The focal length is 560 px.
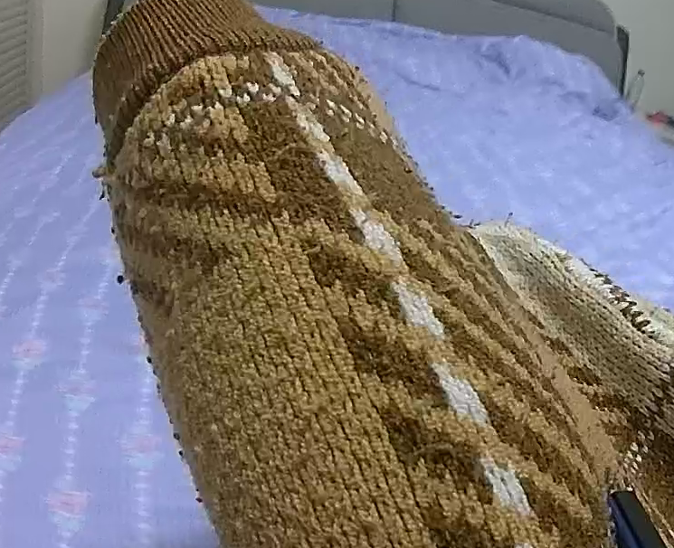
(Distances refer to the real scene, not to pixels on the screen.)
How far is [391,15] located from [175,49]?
1.80 m

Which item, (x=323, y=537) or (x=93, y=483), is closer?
(x=323, y=537)

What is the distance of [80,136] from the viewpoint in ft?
2.58

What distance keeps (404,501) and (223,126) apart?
0.06 meters

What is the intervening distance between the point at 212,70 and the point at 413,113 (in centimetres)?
96.5

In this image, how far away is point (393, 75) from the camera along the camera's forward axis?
1279mm

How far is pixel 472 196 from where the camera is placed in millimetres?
677

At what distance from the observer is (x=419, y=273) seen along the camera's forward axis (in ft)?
0.25

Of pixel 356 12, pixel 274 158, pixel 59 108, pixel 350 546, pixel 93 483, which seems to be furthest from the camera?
pixel 356 12

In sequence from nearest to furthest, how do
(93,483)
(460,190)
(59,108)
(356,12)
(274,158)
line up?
(274,158), (93,483), (460,190), (59,108), (356,12)

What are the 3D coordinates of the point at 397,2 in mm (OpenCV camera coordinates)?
(159, -910, 1699)

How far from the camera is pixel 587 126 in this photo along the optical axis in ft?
3.79

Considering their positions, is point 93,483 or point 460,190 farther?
point 460,190

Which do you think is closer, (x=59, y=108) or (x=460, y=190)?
(x=460, y=190)

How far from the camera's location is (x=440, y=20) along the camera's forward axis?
169.9cm

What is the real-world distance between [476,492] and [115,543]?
0.28 meters

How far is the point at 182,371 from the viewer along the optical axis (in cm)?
8.3

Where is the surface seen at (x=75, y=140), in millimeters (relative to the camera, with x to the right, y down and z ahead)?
(-402, -211, 769)

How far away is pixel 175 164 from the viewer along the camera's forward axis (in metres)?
0.09

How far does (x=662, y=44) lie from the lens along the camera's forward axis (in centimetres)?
202.9

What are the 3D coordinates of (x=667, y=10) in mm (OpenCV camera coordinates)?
(1346, -1230, 1940)

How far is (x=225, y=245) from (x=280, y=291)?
13 millimetres
